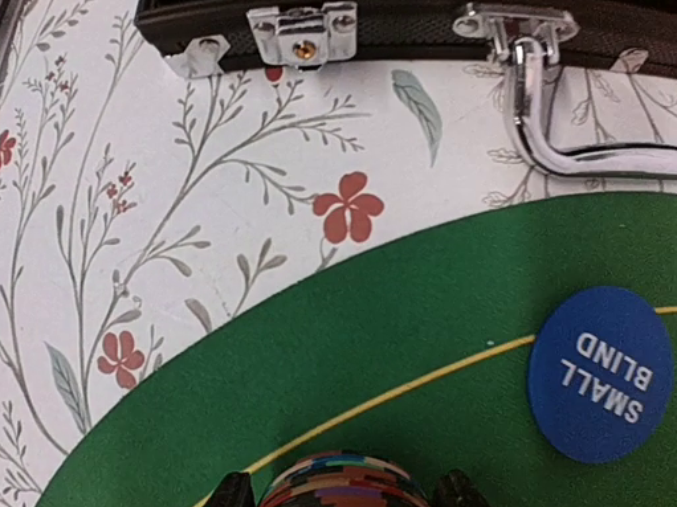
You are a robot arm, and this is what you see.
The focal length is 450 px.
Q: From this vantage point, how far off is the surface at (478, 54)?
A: The camera is 12.4 cm from the surface at (478, 54).
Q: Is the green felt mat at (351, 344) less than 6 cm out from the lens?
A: No.
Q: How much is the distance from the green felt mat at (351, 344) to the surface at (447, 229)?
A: Close to 3.9 cm.
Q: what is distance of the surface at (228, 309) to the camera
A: Depth: 11.7 cm.
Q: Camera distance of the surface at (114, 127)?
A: It's about 12.9 cm away.
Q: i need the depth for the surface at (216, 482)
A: About 10.7 cm.
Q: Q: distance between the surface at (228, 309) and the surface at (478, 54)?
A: roughly 10.5 cm
